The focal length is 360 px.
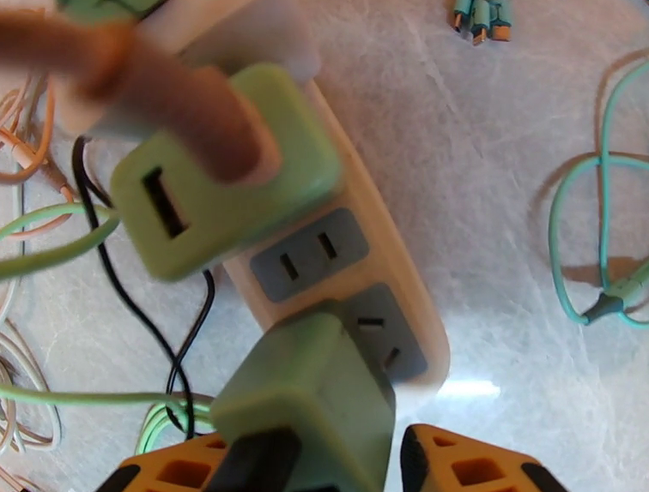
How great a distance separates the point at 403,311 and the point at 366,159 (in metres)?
0.06

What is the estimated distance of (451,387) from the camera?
13.7 cm

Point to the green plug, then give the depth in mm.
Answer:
(304, 400), 59 mm

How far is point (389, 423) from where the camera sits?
0.09 meters

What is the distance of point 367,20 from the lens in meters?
0.12

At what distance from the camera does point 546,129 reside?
11.6 cm

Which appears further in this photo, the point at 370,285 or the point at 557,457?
the point at 557,457

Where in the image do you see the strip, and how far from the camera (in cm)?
(398,255), 10.1 cm

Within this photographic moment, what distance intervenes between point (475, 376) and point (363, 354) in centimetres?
7.1

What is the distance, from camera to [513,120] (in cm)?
11.7

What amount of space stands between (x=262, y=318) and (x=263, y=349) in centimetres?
2.4

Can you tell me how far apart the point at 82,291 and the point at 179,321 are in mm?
58

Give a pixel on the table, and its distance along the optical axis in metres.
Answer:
[511,194], 0.122 metres

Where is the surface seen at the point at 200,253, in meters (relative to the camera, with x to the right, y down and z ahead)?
(-0.023, 0.001, 0.065)

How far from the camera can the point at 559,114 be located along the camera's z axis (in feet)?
0.37

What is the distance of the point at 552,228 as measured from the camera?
0.12 meters

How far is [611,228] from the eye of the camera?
0.12m

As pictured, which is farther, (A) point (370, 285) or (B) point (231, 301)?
(B) point (231, 301)

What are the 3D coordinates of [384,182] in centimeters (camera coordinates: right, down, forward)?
(2.1, -2.3, 12.6)
